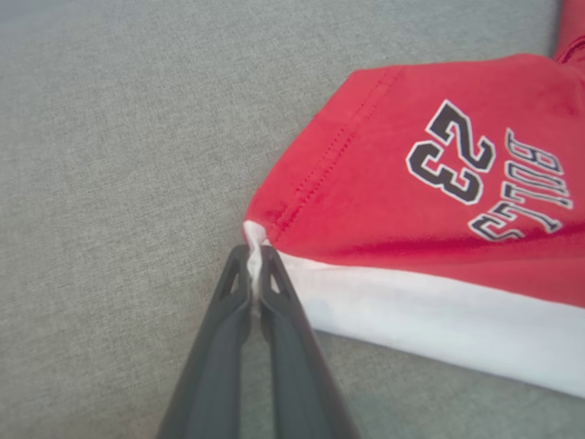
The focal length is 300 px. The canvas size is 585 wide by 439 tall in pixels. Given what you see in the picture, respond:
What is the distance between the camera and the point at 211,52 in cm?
15.9

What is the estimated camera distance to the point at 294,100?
0.150 m

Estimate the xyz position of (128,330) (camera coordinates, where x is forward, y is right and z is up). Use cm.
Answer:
(9.9, -5.9, -4.0)

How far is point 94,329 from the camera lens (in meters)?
0.098

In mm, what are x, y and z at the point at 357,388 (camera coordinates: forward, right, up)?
(105, 23, -60)

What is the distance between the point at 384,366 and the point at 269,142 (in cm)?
10.3

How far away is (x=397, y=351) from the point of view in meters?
0.112

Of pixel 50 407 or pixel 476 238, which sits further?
pixel 476 238

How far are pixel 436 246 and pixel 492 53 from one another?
13.8 cm

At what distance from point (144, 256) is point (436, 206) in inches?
4.51

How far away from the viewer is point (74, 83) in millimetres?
141

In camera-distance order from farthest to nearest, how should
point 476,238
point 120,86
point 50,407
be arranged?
1. point 120,86
2. point 476,238
3. point 50,407

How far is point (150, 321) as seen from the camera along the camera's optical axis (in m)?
0.102

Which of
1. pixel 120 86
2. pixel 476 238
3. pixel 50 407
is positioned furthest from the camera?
pixel 120 86

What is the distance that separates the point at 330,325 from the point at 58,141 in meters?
0.143

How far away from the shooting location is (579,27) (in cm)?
18.3

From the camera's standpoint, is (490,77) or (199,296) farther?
(490,77)

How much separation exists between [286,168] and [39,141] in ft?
0.376

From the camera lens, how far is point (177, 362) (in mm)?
98

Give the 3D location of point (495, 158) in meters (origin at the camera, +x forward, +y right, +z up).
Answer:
(0.134, 0.085, 0.025)

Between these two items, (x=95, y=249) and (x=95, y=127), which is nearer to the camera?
(x=95, y=249)

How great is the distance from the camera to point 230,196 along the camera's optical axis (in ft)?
0.411

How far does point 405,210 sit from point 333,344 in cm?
5.7
